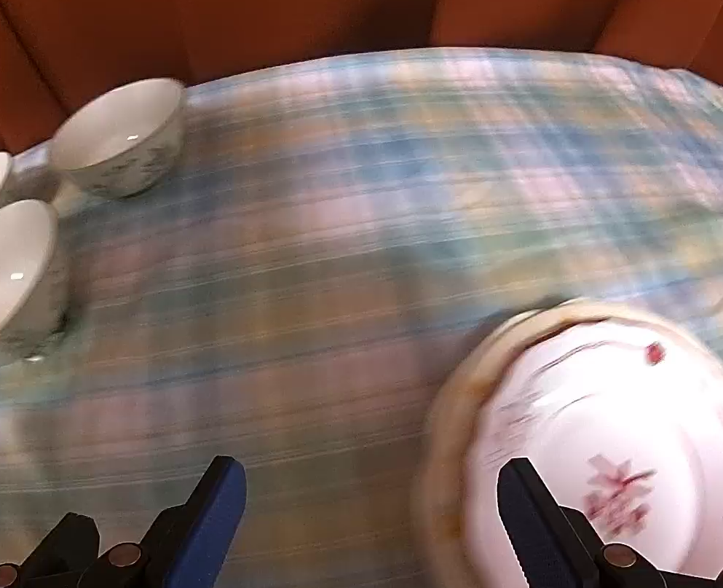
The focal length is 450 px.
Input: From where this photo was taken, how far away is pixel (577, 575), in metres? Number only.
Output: 0.062
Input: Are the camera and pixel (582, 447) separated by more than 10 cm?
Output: Yes
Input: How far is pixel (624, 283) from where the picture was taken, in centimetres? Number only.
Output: 28.5
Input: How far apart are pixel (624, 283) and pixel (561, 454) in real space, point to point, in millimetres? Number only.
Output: 155
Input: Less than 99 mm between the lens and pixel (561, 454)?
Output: No
